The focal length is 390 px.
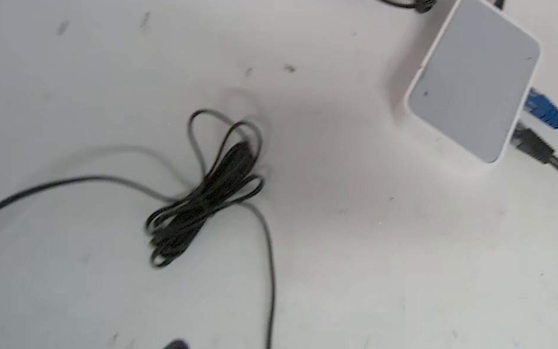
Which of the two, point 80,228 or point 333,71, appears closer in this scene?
point 80,228

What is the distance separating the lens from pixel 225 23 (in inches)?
9.94

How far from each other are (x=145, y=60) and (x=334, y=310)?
0.545ft

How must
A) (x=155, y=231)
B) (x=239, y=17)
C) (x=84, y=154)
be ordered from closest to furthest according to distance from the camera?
1. (x=155, y=231)
2. (x=84, y=154)
3. (x=239, y=17)

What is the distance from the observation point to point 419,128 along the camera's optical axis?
0.226m

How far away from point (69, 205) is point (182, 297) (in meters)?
0.069

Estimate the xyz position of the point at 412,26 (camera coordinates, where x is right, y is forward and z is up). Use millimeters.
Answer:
(93, 258, 98)

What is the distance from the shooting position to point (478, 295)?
0.718 feet

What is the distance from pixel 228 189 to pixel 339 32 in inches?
4.68

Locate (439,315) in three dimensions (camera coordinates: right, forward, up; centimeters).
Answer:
(9.1, 21.7, -7.4)

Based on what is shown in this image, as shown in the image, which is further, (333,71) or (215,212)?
(333,71)

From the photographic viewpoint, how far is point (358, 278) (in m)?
0.221

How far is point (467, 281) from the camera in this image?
221 mm

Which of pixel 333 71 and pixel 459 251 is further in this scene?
pixel 333 71

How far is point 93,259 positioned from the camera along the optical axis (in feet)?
0.730

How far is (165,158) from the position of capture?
0.233 metres

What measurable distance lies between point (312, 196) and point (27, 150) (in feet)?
0.460

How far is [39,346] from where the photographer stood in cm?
21.5

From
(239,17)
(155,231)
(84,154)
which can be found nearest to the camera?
(155,231)

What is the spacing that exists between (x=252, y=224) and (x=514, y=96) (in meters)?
0.178

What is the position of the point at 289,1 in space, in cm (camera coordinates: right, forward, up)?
(0.8, 25.8, 10.6)

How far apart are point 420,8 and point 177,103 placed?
0.168 m

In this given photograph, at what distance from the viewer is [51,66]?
0.800 ft
